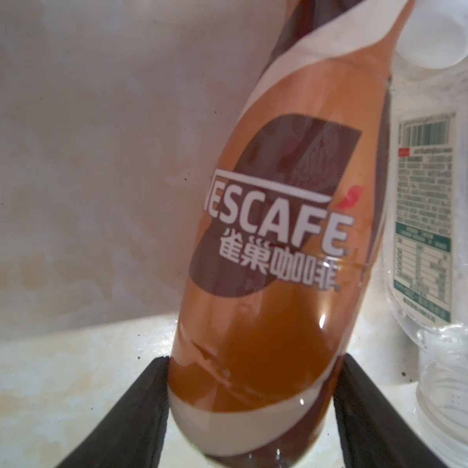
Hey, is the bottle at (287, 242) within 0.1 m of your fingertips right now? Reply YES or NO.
YES
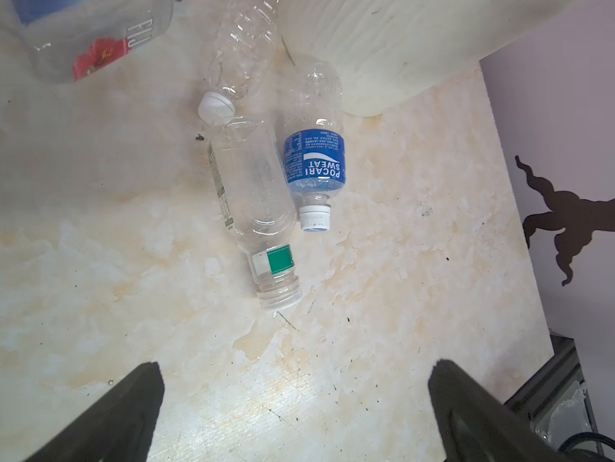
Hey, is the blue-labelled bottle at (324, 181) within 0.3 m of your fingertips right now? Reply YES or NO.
YES
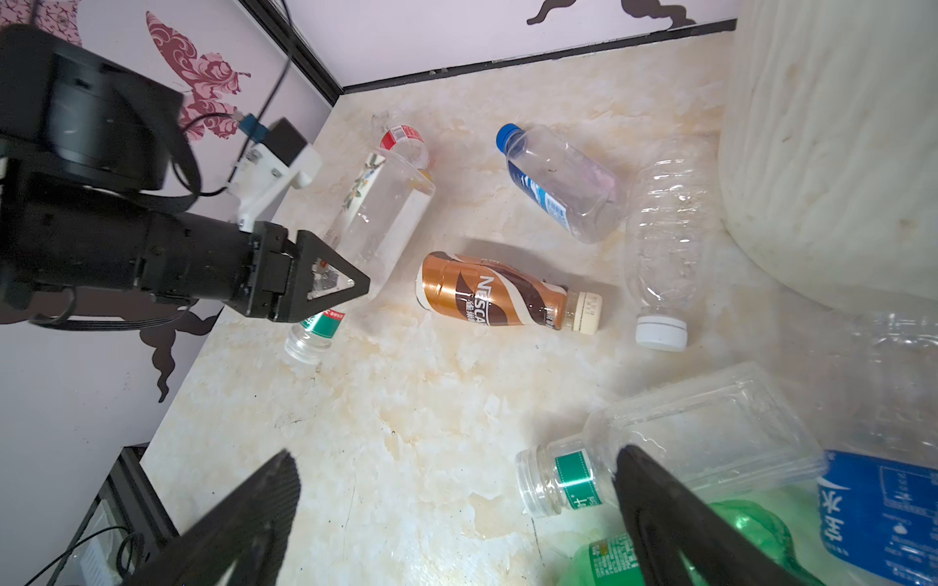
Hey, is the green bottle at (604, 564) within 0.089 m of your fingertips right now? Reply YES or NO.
NO
